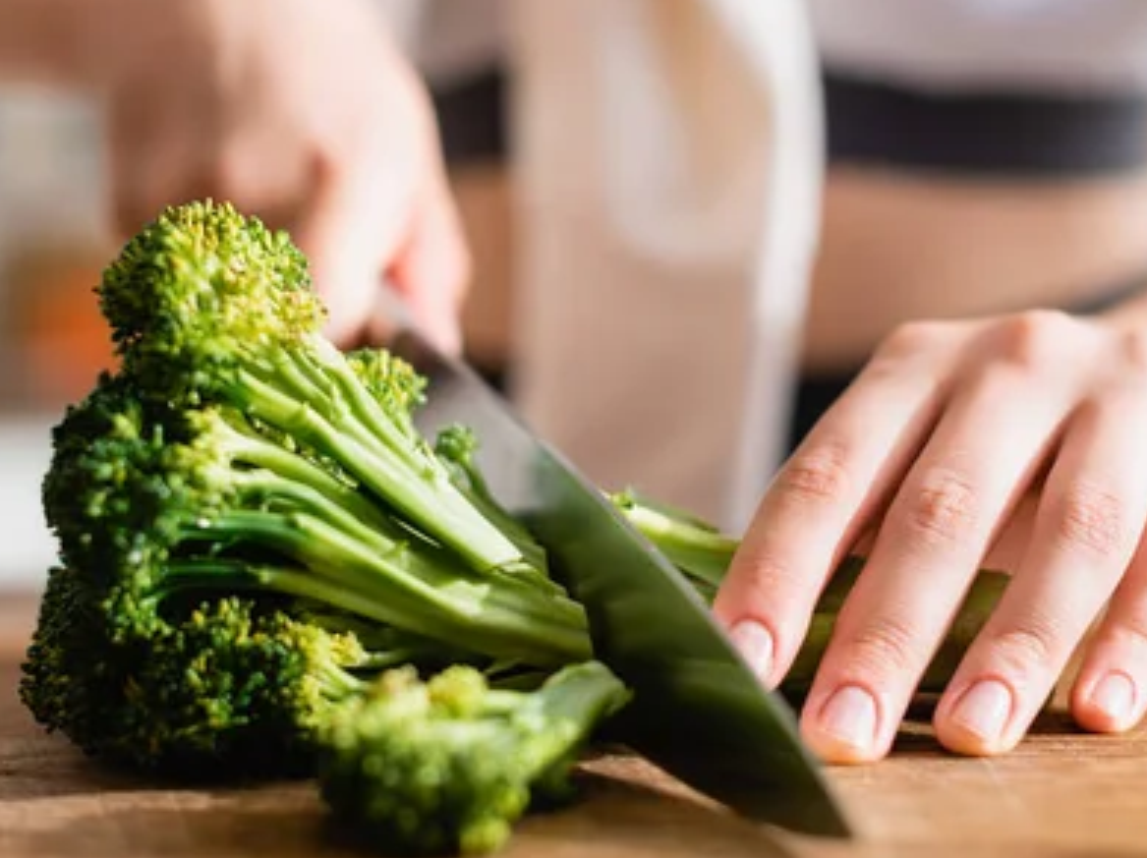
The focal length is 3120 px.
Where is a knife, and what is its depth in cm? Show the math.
Location: (638, 617)
Edges: (396, 316), (815, 835)
Span in the image = √((815 - 396)² + (835 - 316)²) = 667 px
Actual span ≈ 15.7 cm
Depth = focal length × actual span / span in the image = 3120 × 15.7 / 667 = 73.4 cm
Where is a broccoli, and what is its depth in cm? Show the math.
Location: (305, 564)
Edges: (104, 316), (552, 800)
Span in the image = √((552 - 104)² + (800 - 316)²) = 660 px
Actual span ≈ 15.9 cm
Depth = focal length × actual span / span in the image = 3120 × 15.9 / 660 = 75.2 cm
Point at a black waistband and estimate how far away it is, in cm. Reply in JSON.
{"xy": [894, 128], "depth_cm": 105.4}
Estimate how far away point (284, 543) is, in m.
0.76
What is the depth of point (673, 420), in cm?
107.7
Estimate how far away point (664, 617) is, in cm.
73.3
